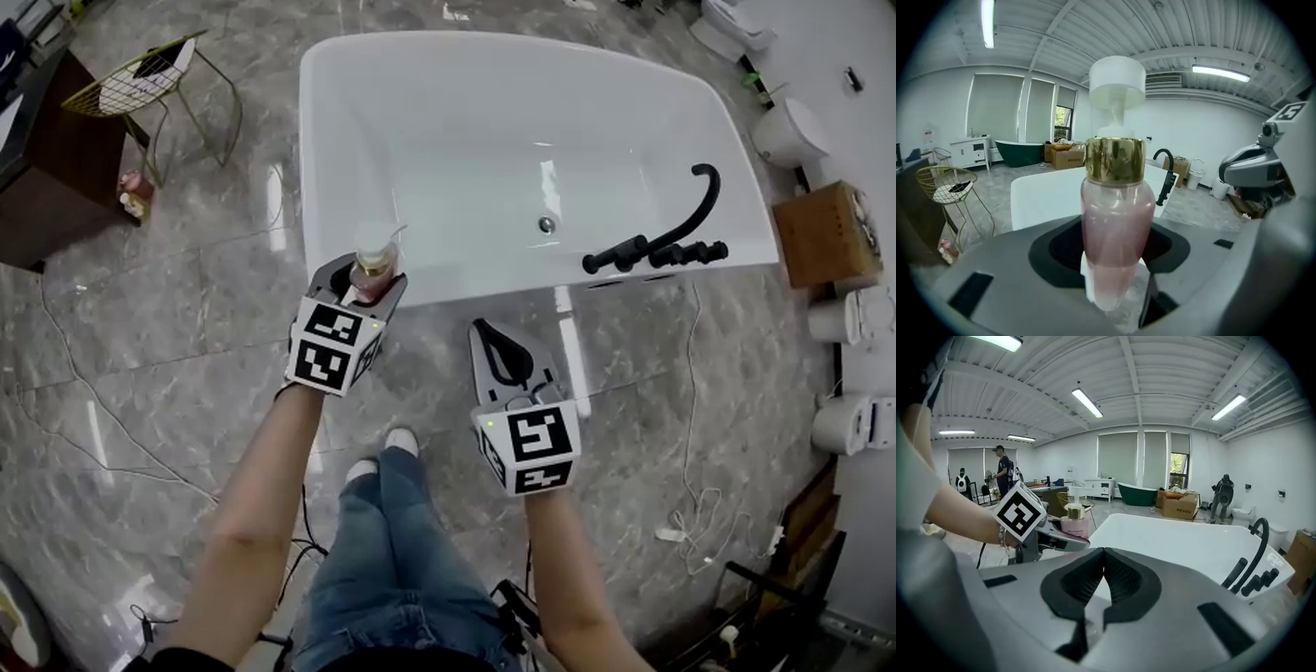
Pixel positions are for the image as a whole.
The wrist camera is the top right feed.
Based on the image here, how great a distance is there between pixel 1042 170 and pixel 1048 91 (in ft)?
8.235

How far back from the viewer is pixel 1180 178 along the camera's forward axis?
1.997 metres

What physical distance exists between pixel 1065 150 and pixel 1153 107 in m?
3.021

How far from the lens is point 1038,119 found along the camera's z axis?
2494 mm

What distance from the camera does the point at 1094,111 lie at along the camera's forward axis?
3.737 metres

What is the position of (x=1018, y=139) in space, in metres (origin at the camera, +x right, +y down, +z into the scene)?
(-2.586, -0.785, 2.237)

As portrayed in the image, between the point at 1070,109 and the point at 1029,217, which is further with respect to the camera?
the point at 1070,109

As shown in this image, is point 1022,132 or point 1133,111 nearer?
point 1022,132

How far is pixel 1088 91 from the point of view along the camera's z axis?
10.609 ft

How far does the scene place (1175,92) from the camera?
199.4 centimetres

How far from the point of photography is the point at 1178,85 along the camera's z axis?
1.761 m

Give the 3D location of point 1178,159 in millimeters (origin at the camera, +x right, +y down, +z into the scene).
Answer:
(1770, -184, 2147)

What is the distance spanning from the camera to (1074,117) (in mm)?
3262

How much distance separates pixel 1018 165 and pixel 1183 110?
4.726 m

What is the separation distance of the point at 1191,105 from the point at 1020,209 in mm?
3851

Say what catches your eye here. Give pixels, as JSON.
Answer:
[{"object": "pink pump bottle", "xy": [1116, 223]}]

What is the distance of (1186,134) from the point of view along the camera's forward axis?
2351mm

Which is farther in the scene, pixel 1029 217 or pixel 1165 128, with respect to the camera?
pixel 1165 128
